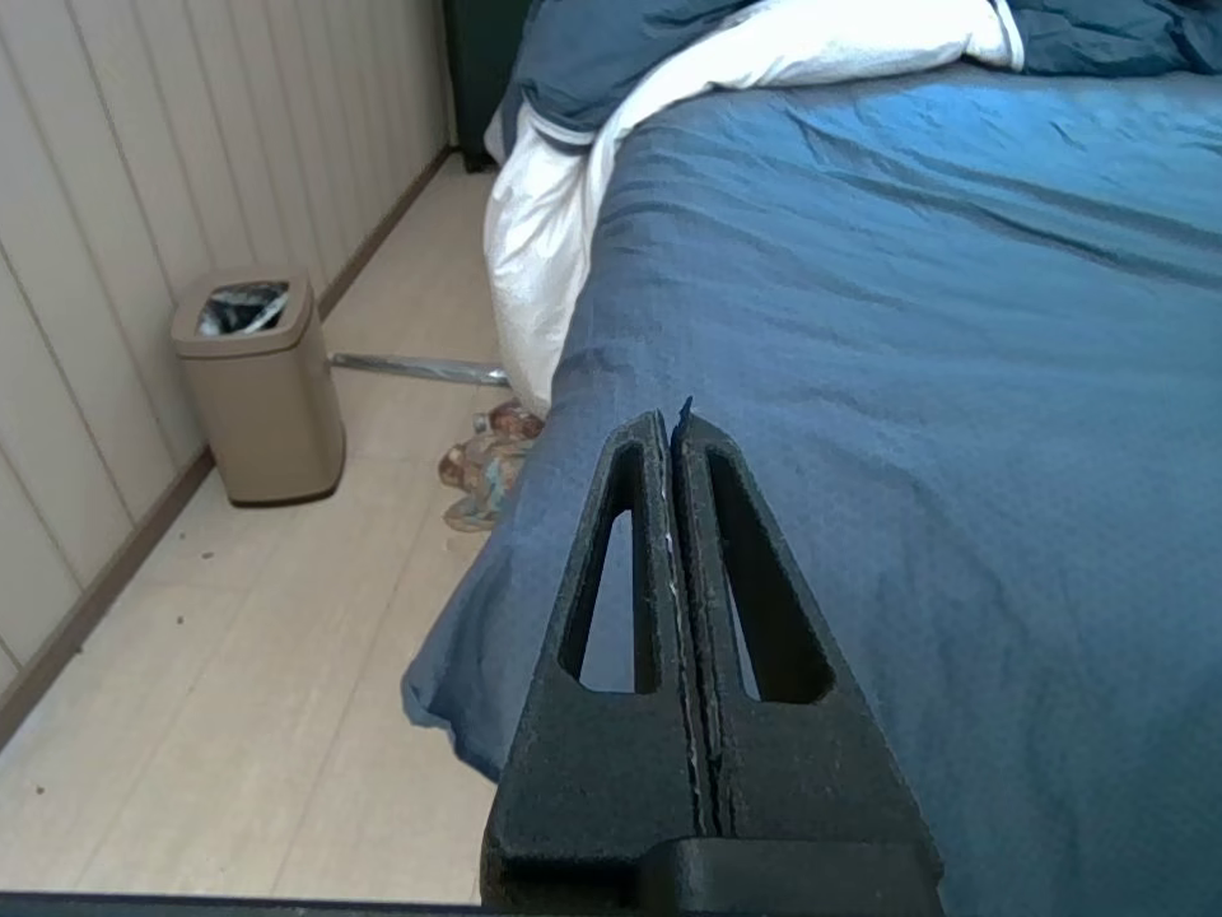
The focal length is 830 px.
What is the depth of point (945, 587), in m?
0.363
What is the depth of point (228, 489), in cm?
103.8
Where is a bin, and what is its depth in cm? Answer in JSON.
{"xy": [251, 348], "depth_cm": 94.1}
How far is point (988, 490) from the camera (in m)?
0.381
